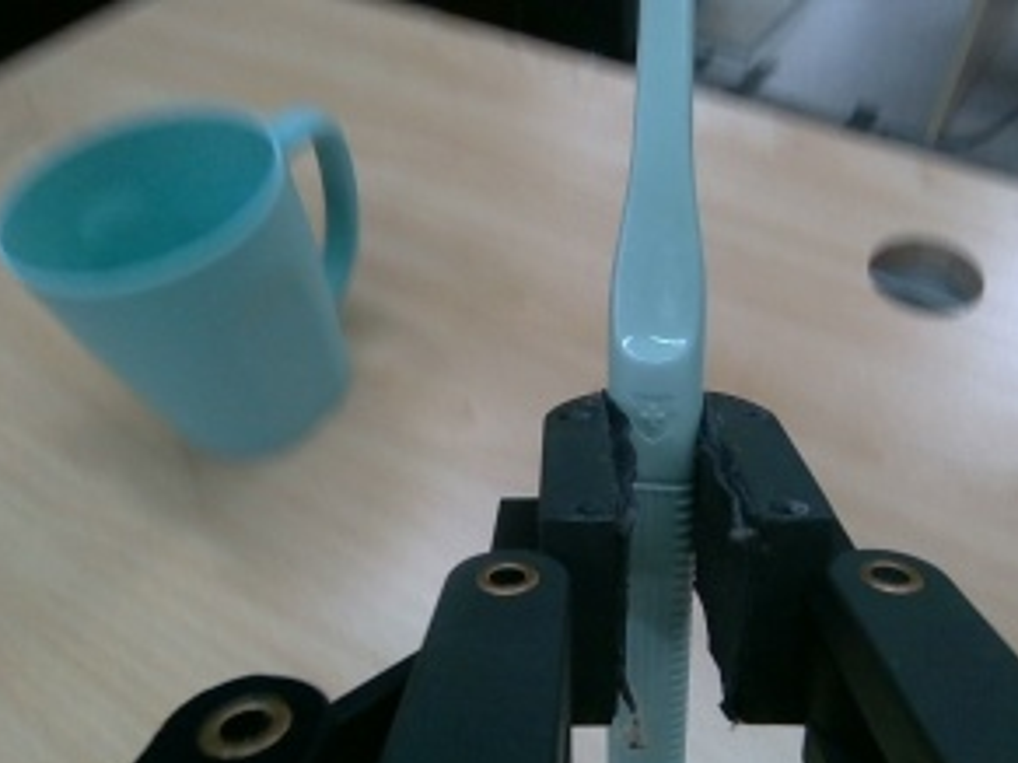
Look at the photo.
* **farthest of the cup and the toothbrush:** The cup.
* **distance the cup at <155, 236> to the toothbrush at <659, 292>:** 25.7 centimeters.
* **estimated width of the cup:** 11.8 centimeters.
